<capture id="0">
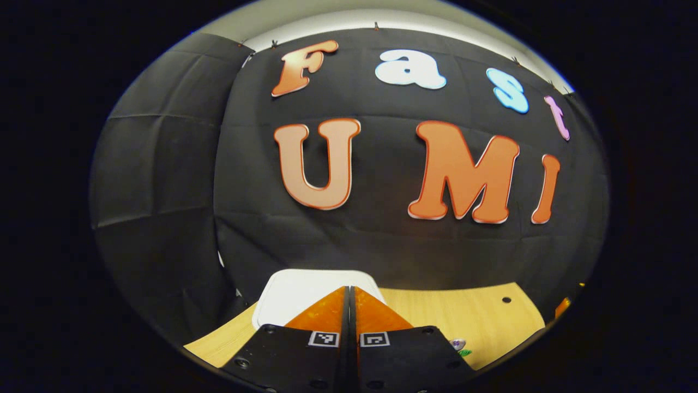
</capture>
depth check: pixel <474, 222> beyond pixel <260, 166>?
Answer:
No.
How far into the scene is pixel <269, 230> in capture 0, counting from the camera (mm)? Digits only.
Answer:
670
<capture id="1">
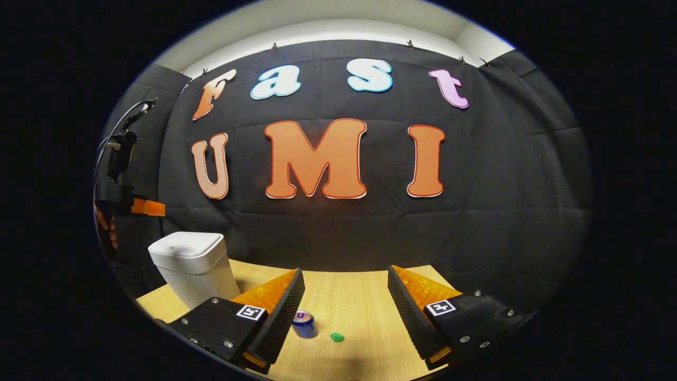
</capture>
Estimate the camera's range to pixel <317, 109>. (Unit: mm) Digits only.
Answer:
522
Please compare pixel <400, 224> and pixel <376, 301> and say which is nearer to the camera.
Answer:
pixel <376, 301>
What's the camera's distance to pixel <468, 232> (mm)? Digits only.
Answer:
552
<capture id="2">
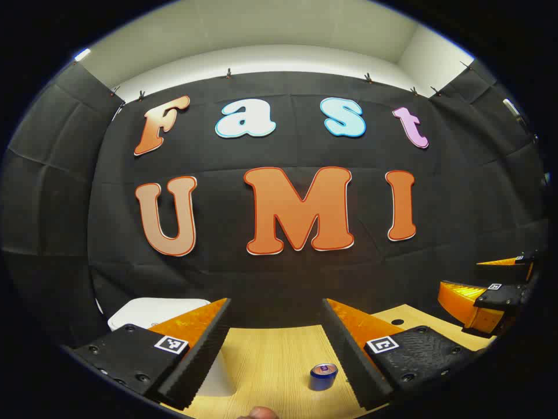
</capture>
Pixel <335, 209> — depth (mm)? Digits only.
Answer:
633
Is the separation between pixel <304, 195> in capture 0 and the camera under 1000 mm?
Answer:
Yes.
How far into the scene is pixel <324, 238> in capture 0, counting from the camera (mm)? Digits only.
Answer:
634
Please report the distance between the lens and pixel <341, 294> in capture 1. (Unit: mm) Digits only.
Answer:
492
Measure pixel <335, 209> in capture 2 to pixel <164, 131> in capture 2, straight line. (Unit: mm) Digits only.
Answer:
839
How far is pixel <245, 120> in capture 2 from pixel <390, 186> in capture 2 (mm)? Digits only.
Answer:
679
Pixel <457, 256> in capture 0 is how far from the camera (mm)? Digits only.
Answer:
518
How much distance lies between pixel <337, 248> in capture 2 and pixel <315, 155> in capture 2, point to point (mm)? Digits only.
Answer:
399
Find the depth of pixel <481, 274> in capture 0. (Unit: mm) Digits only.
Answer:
511
